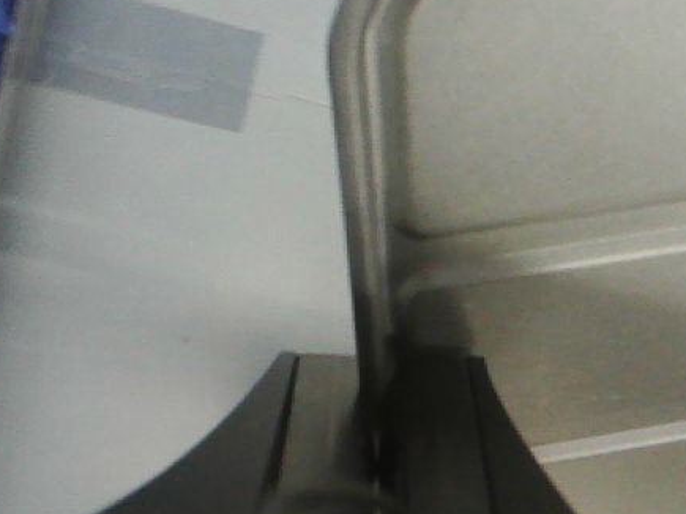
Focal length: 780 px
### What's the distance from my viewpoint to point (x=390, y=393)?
Roughly 10.5 centimeters from the viewpoint.

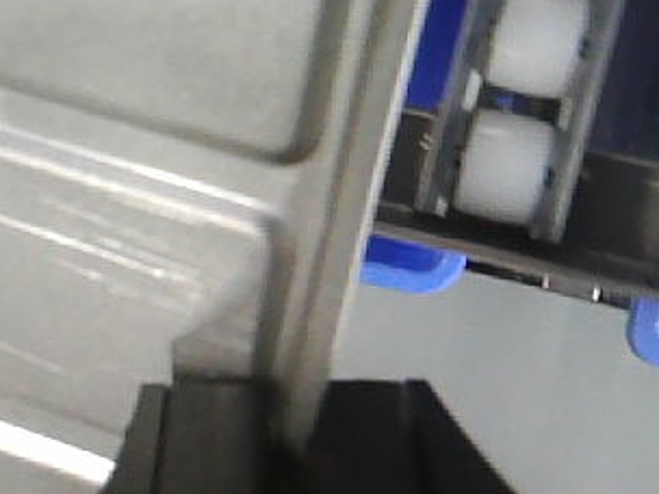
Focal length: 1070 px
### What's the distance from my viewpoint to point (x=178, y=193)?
Roughly 12.7 centimeters from the viewpoint.

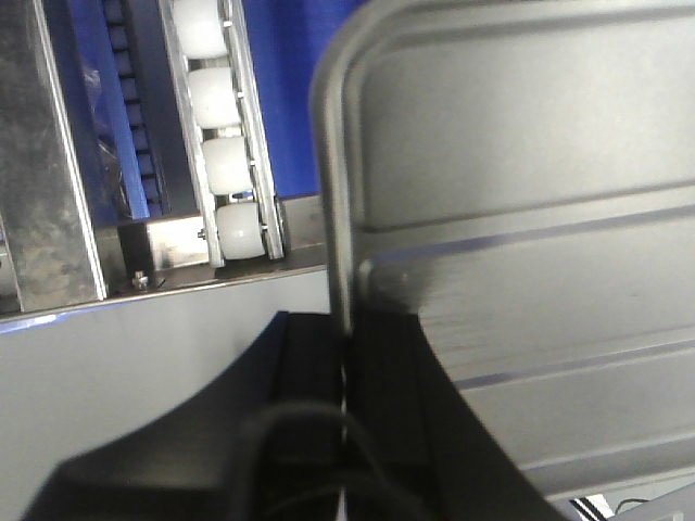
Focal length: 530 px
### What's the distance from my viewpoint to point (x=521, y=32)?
Roughly 10.6 centimeters from the viewpoint.

